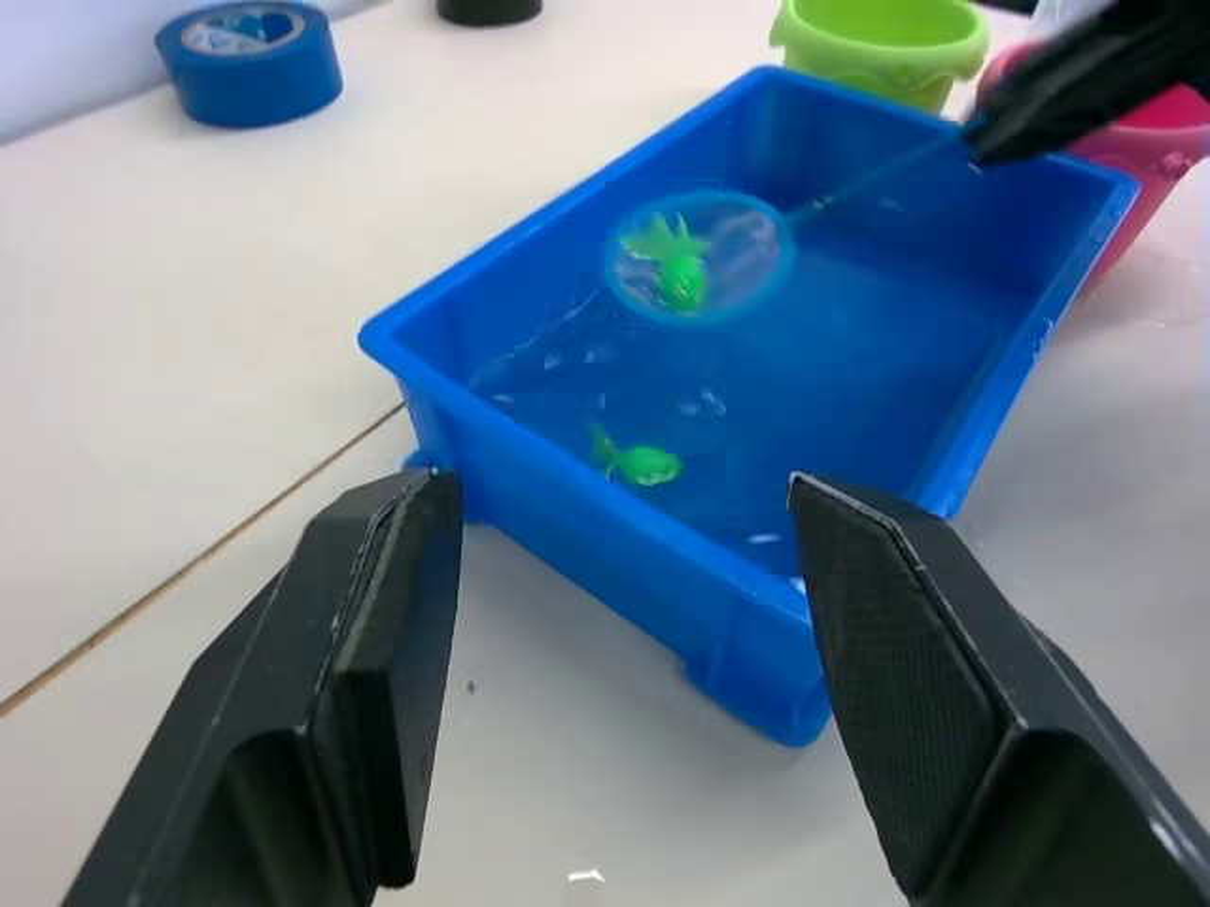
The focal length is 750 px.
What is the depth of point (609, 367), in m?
0.300
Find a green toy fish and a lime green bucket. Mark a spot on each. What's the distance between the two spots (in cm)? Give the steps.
Green toy fish: pixel (645, 463), depth ~ 27.0 cm
Lime green bucket: pixel (900, 51), depth ~ 35.6 cm
Difference across the image ~ 23.8 cm
Depth difference = 35.6 - 27.0 = 8.6 cm
Distance = sqrt(difference across the image**2 + depth difference**2) = sqrt(23.8**2 + 8.6**2) = 25.3 cm
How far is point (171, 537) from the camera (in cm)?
27.0
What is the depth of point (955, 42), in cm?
37.6
